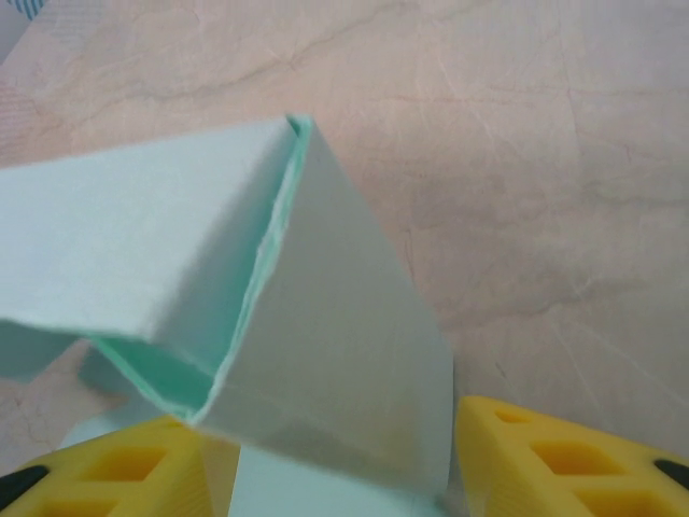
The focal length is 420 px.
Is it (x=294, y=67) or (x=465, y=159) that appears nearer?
(x=465, y=159)

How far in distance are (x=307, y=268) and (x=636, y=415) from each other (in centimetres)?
10.4

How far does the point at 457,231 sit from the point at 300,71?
135mm

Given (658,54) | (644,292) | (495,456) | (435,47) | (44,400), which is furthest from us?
(44,400)

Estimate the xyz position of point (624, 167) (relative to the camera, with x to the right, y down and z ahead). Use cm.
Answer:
(9.1, -3.0, 13.4)

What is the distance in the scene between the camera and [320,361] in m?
0.06

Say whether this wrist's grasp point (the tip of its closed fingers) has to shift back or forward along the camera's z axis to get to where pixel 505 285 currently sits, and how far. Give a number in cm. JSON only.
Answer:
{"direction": "forward", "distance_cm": 4.5}

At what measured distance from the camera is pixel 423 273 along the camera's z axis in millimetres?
153

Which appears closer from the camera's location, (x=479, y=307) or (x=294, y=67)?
(x=479, y=307)

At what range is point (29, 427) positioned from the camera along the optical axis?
0.23m

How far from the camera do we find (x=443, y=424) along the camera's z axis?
0.397ft

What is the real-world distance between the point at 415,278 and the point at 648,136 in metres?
0.09

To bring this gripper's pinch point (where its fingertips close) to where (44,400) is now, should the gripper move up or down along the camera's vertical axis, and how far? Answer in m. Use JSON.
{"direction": "down", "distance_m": 0.041}

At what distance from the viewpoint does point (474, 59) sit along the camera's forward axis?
17.8 cm

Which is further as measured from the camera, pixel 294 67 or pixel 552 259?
pixel 294 67

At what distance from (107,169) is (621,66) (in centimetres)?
16.6

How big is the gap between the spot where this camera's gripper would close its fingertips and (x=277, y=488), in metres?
0.08

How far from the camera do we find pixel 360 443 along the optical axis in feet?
0.25

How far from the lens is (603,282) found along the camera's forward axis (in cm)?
12.5

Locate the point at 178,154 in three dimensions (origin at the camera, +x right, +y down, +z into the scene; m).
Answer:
(-0.025, -0.016, 0.065)

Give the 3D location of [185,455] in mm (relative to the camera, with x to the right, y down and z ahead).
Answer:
(-24, 31, 66)

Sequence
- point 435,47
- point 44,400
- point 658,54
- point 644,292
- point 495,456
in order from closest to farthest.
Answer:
point 495,456
point 644,292
point 658,54
point 435,47
point 44,400

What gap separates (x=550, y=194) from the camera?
0.14m

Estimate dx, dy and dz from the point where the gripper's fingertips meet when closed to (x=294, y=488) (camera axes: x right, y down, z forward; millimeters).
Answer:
(-17, 44, 53)

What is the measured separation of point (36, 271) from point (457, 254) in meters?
0.12

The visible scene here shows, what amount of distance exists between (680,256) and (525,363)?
0.05 meters

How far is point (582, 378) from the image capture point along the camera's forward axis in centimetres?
11.9
